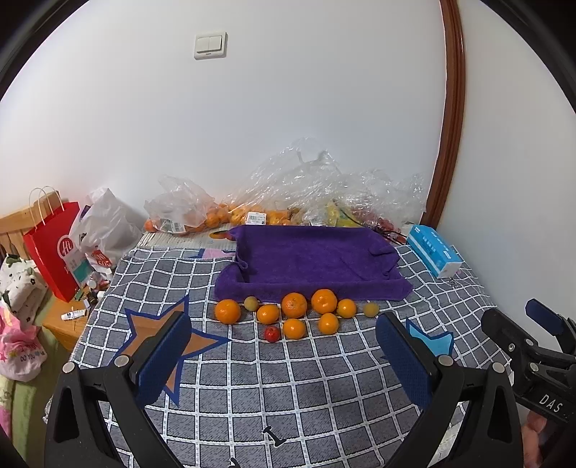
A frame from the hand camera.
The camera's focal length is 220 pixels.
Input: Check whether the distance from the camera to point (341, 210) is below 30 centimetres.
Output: no
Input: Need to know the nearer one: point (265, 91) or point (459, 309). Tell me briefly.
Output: Between point (265, 91) and point (459, 309), the one closer to the camera is point (459, 309).
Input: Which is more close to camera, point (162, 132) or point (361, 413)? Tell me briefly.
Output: Comparing how far point (162, 132) and point (361, 413) are from the camera, the nearer is point (361, 413).
